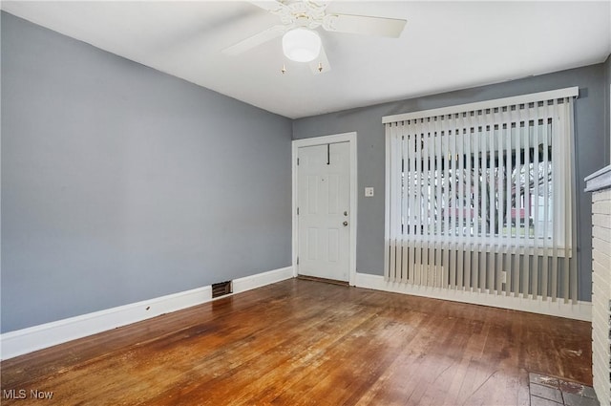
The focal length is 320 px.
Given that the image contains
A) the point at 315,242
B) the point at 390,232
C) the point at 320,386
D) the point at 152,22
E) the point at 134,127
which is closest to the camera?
the point at 320,386

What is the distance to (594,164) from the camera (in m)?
3.10

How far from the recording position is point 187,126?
3.62 metres

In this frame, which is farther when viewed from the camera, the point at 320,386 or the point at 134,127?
the point at 134,127

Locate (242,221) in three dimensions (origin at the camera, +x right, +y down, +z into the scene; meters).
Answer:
(-0.86, 0.25, 4.27)

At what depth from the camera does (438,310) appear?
346cm

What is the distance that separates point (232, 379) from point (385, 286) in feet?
8.87

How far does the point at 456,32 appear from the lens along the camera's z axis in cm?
252

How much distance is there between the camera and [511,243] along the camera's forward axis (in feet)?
11.3

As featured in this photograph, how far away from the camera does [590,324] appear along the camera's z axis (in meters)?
2.99

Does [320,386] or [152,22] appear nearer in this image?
[320,386]

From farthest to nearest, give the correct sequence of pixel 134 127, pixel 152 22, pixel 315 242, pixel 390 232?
pixel 315 242, pixel 390 232, pixel 134 127, pixel 152 22

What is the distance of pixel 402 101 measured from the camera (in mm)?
4195

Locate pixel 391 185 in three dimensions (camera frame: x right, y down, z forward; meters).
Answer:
(1.15, -0.23, 4.22)

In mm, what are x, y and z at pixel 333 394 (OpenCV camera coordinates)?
(171, 1157, 1916)

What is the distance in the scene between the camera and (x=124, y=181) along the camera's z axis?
3.04m

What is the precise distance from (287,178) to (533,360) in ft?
12.2

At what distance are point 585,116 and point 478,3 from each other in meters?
1.94

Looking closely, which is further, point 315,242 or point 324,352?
point 315,242

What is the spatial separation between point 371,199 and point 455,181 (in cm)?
112

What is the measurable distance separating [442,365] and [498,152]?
238 centimetres

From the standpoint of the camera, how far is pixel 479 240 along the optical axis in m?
3.59

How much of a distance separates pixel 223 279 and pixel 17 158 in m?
2.36
